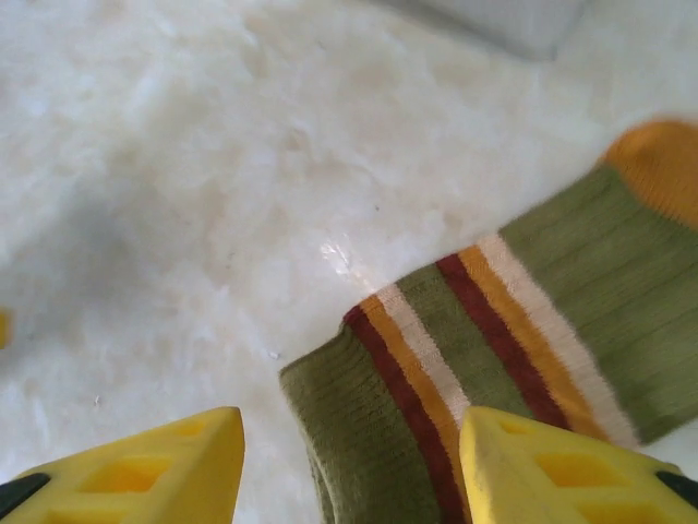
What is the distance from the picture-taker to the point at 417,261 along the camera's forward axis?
191mm

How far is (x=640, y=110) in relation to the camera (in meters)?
0.177

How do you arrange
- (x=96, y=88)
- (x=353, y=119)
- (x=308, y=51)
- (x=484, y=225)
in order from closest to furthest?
1. (x=484, y=225)
2. (x=353, y=119)
3. (x=308, y=51)
4. (x=96, y=88)

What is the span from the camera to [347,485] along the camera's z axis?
15.9 centimetres

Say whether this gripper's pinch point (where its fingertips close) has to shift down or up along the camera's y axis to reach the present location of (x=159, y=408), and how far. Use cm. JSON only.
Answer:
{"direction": "down", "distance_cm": 3.6}

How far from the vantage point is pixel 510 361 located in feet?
0.518

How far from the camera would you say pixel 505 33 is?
0.671 feet

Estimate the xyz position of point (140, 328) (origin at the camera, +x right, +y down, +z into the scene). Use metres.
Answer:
(-0.112, 0.033, 0.229)

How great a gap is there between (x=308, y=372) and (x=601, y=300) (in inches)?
4.46

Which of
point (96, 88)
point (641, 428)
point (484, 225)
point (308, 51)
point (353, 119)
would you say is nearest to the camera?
point (641, 428)

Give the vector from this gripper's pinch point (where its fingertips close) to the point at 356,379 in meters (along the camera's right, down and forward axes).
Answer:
(0.002, 0.010, 0.078)

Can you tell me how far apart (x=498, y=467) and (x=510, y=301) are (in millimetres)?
101

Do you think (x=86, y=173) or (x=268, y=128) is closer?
(x=268, y=128)

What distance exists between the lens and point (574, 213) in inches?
6.32

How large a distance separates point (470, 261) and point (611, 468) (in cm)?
11.1

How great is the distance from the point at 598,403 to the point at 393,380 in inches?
2.84

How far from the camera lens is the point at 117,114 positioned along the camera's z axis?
0.910 feet

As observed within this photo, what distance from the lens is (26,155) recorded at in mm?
297

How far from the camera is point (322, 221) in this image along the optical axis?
211 millimetres

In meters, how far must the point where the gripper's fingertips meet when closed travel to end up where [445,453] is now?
0.082

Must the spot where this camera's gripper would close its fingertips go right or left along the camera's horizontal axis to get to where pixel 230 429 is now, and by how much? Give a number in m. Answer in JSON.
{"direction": "left", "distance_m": 0.024}

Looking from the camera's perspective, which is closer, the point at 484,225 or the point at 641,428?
the point at 641,428

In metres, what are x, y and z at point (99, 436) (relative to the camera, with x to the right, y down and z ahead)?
(-0.129, 0.088, 0.220)

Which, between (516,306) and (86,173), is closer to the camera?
(516,306)

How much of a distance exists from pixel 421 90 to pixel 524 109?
50 mm

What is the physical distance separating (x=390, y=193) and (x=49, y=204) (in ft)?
0.744

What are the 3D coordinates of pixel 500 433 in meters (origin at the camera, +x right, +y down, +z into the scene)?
(0.027, 0.030, 0.076)
